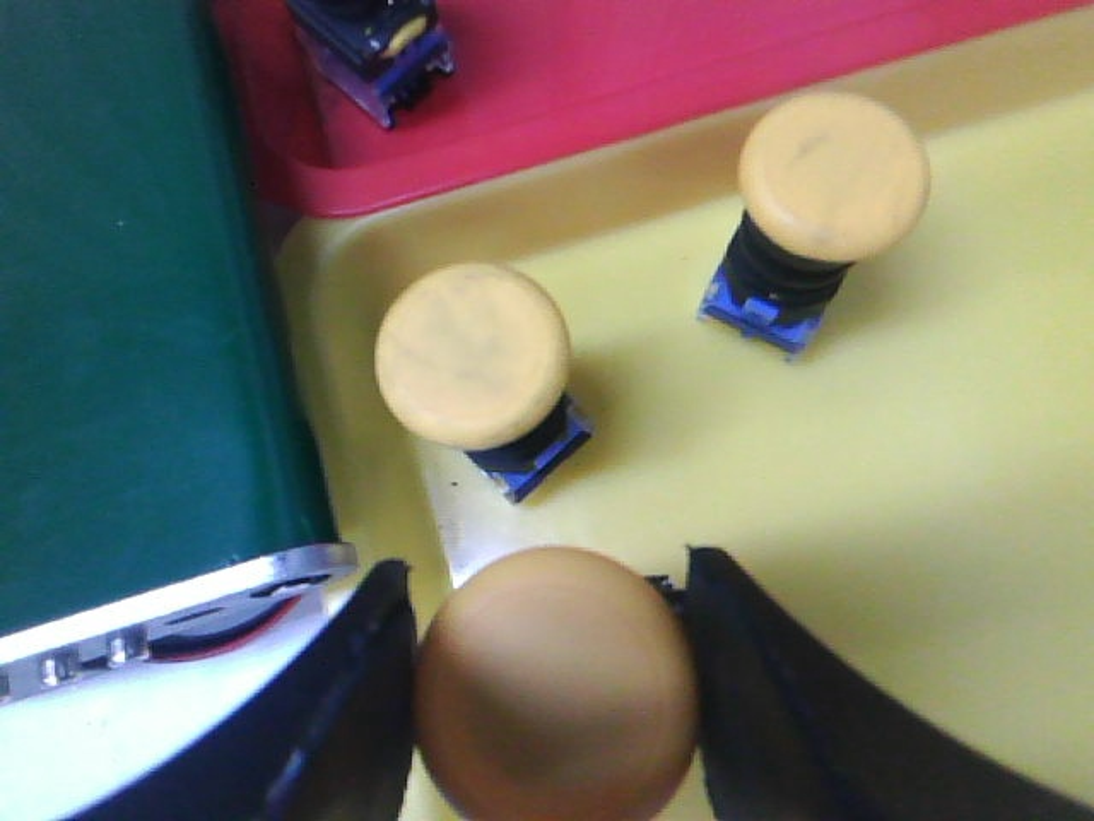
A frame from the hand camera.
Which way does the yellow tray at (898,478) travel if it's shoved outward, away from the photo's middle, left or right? right
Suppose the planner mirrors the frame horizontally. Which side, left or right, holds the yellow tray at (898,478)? left
